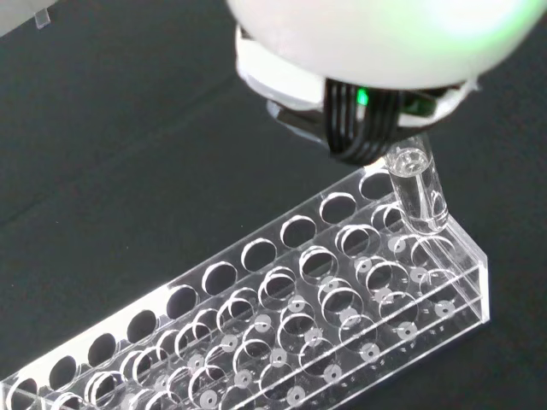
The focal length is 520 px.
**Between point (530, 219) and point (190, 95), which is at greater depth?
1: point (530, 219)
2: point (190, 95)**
2

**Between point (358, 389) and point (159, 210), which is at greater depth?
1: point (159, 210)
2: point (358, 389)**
1

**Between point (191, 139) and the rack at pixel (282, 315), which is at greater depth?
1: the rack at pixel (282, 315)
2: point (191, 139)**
2

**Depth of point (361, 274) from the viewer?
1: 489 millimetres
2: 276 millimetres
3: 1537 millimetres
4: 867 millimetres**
2

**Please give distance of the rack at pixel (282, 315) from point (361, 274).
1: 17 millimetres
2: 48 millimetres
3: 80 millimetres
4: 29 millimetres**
2

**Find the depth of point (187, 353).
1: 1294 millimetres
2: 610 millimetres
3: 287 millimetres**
3

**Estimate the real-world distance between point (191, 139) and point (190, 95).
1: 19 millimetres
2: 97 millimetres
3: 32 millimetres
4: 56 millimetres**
4

